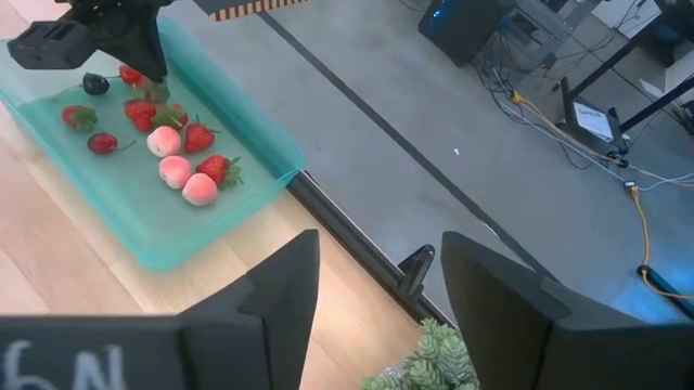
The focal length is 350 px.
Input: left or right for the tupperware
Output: Looks like left.
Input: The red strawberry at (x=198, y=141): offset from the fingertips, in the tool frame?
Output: Move the gripper 17.6 cm left, 2.6 cm down and 29.1 cm forward.
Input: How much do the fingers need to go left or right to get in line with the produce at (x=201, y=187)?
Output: Should be 15.9 cm left.
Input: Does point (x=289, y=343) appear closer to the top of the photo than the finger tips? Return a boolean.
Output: False.
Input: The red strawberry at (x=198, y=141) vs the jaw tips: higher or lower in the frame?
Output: In the frame, the red strawberry at (x=198, y=141) appears higher than the jaw tips.
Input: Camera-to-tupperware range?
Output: Close to 34.8 cm.
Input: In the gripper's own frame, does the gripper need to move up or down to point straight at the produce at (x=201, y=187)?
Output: To aim directly at the produce at (x=201, y=187), the end effector must shift, in its own frame, down.
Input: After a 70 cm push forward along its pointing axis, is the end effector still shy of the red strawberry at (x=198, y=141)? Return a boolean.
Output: False
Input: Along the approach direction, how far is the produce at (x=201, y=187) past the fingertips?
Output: 24.0 cm in the pointing direction.
